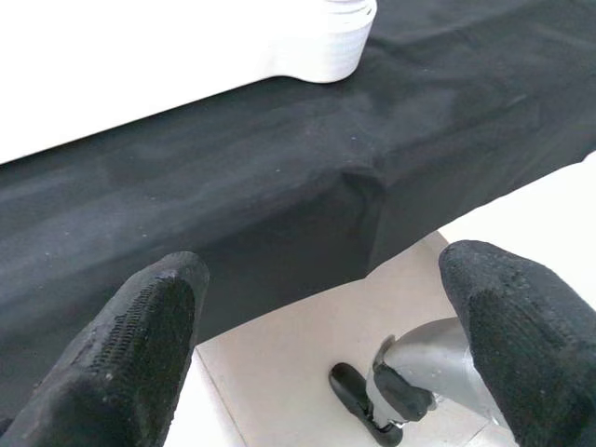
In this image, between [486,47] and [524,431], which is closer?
[524,431]

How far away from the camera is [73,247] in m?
0.17

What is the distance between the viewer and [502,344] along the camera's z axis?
73 millimetres

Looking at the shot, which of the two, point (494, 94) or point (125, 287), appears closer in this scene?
point (125, 287)

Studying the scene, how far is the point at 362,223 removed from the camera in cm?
23.0

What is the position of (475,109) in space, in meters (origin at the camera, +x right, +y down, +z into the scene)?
(0.107, -0.071, 0.227)

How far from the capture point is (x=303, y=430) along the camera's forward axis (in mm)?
773

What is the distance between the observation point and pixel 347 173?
8.10 inches

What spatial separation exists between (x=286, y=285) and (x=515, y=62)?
21.1 centimetres

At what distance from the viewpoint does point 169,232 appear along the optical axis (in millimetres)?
183

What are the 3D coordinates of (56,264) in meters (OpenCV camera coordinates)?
(-0.113, 0.019, 0.171)

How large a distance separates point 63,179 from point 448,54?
245 mm

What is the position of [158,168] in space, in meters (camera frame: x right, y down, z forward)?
(-0.076, -0.030, 0.198)

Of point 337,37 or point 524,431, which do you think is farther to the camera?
point 337,37

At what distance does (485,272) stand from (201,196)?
0.15 metres

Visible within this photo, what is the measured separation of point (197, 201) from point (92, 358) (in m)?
0.14

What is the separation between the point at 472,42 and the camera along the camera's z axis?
0.25 m

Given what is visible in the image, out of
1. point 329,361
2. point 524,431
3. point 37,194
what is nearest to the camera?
point 524,431

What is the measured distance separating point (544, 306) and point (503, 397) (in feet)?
0.07

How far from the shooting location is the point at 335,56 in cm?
21.8

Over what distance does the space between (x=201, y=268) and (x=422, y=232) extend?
0.20 m

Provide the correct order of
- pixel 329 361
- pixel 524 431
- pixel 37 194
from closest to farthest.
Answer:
pixel 524 431 → pixel 37 194 → pixel 329 361

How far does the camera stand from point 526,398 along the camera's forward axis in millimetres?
68
